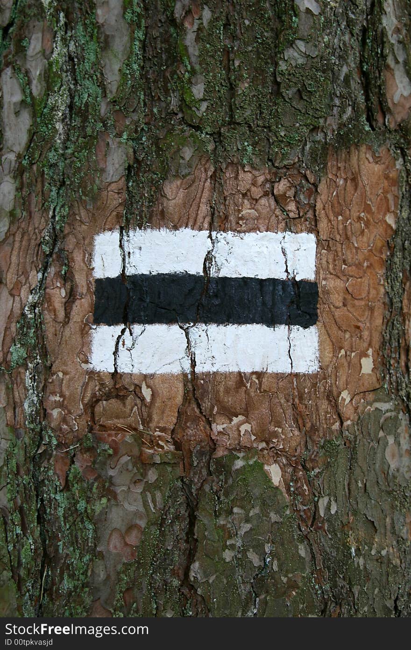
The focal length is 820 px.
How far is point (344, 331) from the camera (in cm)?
55.2
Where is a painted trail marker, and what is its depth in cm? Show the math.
Location: (205, 302)
Edges: (96, 302), (316, 302)
Size in the image = 316 - 96 = 220 px
Physical size: about 14.2 cm
Distance = focal length * physical size / size in the image = 820 * 14.2 / 220 = 52.9 cm
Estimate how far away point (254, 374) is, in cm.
53.4
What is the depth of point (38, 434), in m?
0.532
